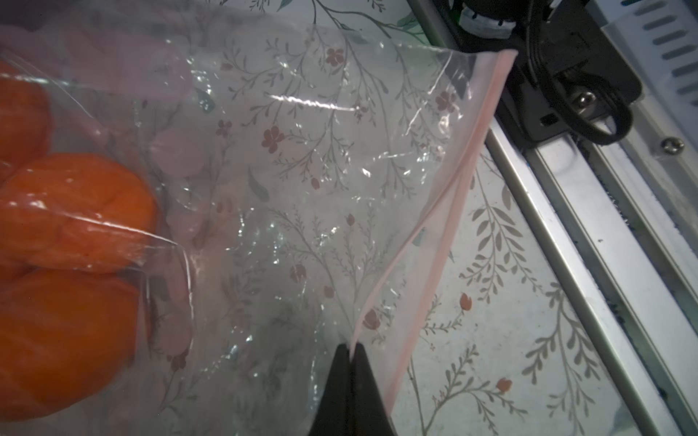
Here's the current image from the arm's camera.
> Distance from camera: which is greater, the spot at pixel [427, 53] or the spot at pixel [578, 386]?
spot at pixel [427, 53]
> Judging by depth only, is the spot at pixel [379, 382] nearer to the viewer than the spot at pixel [424, 29]?
Yes
> Depth estimate for the spot at pixel [139, 400], please. (Unit: cm) Number only.
17.4
> Along the viewing direction, how far away is the spot at pixel [212, 389] in cm? Number only.
16.5
> Is the spot at pixel [505, 319] more distant from the camera than 30 centimetres?
No
